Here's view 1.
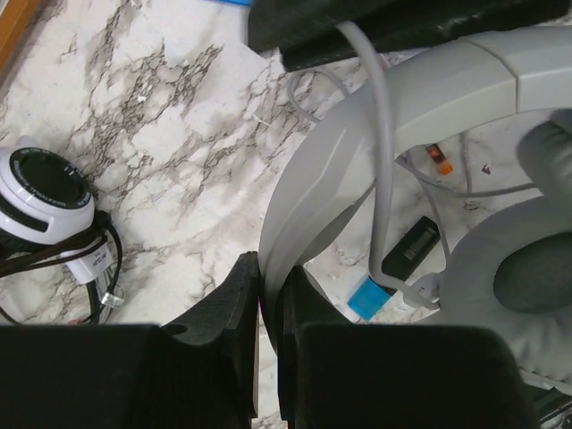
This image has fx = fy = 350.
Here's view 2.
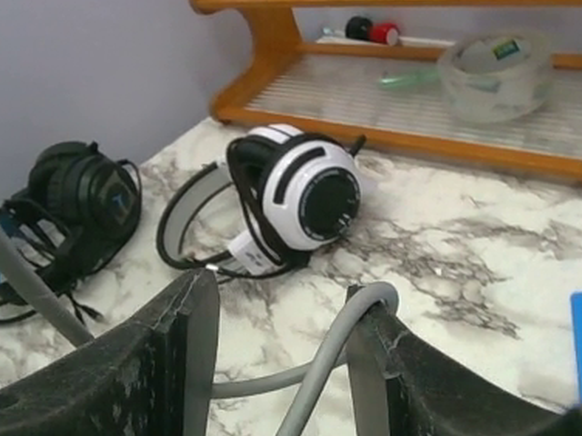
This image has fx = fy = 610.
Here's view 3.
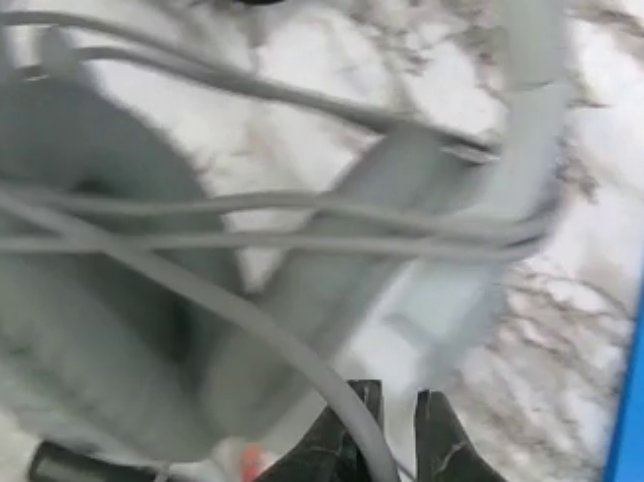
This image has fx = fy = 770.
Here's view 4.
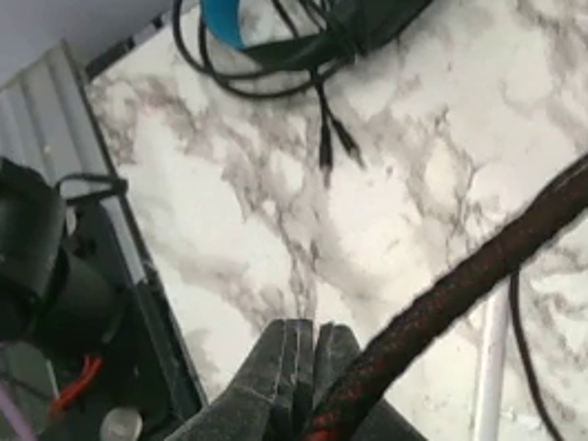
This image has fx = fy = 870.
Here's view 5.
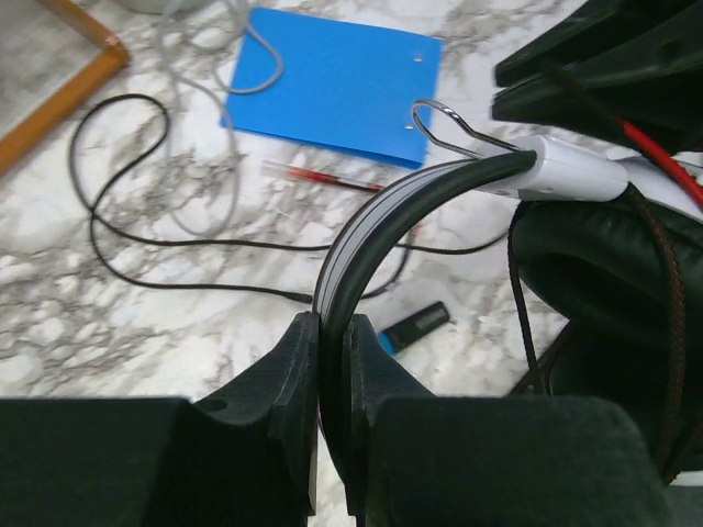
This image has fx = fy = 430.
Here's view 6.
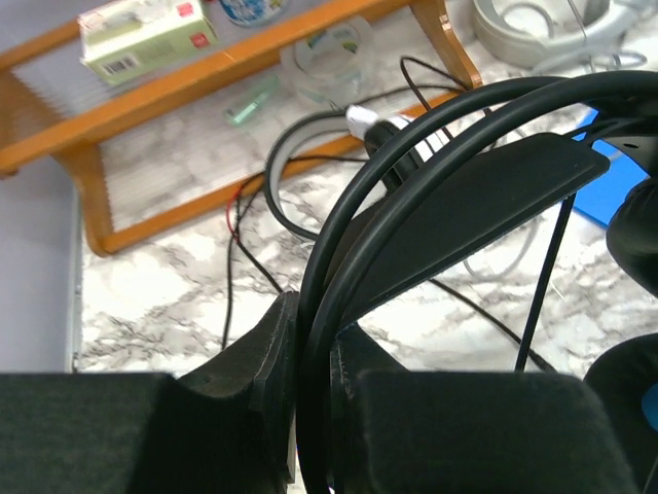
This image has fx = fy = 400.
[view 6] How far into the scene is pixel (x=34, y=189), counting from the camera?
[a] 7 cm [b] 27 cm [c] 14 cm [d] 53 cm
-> [d] 53 cm
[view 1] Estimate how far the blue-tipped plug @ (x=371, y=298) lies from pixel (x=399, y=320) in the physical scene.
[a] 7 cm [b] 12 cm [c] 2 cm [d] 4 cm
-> [d] 4 cm
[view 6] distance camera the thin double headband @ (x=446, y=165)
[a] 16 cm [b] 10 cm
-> [b] 10 cm
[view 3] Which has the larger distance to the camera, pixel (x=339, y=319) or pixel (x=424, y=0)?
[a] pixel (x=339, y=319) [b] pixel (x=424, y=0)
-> [b] pixel (x=424, y=0)
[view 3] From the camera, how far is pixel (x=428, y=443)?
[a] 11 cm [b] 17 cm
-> [a] 11 cm
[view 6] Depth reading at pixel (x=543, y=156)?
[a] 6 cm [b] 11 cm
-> [b] 11 cm
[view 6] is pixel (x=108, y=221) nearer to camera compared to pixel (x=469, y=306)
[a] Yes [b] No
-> [b] No
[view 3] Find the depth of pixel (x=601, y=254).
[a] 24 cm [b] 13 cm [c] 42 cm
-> [c] 42 cm
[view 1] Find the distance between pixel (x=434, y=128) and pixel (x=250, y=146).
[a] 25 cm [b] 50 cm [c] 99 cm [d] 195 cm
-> [a] 25 cm
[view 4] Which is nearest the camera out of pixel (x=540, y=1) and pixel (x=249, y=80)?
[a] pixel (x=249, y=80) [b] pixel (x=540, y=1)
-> [b] pixel (x=540, y=1)
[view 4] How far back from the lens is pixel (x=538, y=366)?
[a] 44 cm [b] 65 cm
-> [a] 44 cm
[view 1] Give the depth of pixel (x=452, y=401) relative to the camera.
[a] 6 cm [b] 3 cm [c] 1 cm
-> [b] 3 cm
